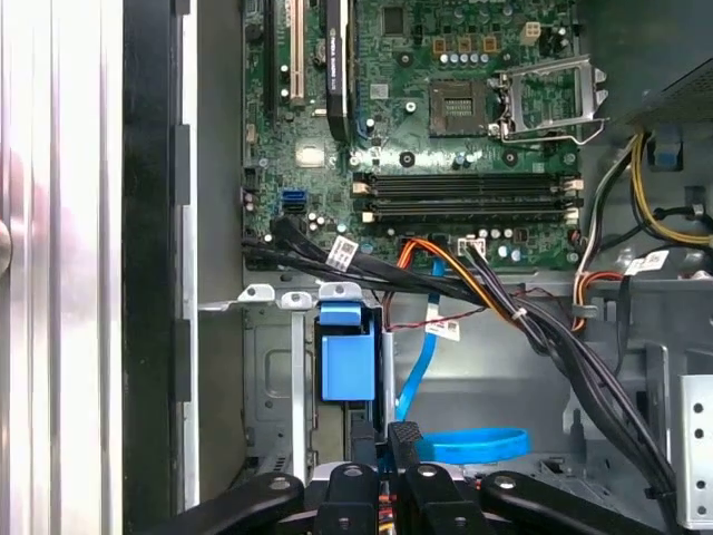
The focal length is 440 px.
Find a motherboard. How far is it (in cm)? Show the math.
Pixel: (380, 145)
Edge pixels: (244, 135), (573, 135)
Apparent span = 573 - 244 = 329 px
True span: about 23.5 cm
Distance = focal length * true span / apparent span = 440 * 23.5 / 329 = 31.4 cm
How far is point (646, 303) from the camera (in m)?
0.246
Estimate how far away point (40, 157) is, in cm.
34.8
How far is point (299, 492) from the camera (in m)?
0.104
